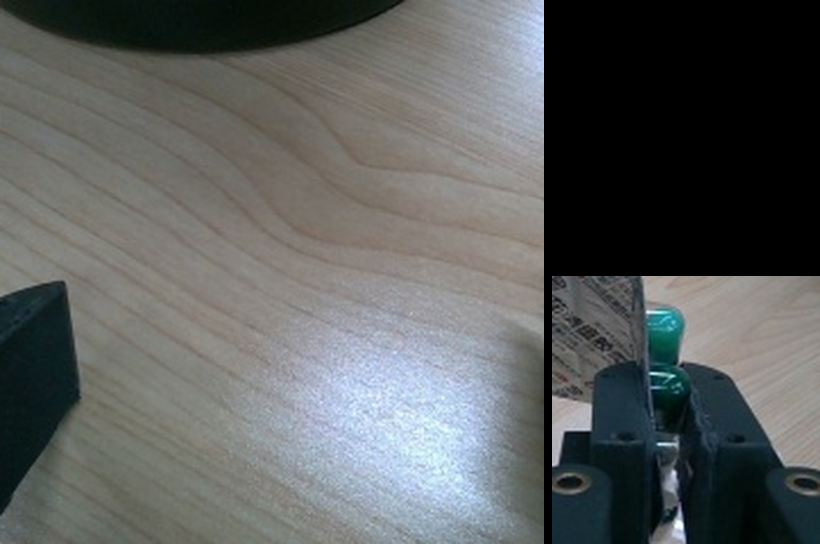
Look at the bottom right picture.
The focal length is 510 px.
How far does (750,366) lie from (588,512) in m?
0.23

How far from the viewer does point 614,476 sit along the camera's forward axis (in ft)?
0.27

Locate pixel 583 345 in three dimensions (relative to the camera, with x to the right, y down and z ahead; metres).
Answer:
(-0.023, -0.015, 0.114)

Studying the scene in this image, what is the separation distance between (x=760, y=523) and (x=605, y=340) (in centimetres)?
5.2

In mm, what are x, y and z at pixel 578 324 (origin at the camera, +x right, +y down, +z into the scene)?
(-23, -18, 108)

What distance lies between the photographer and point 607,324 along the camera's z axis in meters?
0.10

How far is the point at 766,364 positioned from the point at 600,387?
207 mm

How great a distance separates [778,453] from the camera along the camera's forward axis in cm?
27.0

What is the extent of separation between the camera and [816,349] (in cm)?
30.7

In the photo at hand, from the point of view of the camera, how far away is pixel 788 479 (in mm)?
80

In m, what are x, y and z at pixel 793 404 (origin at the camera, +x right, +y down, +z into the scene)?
(0.057, -0.003, 0.286)

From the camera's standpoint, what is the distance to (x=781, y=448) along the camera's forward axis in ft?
0.89

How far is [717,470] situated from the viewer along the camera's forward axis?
0.274 feet

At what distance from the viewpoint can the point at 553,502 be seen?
7.0 centimetres

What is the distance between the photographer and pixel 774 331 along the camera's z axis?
1.010 feet
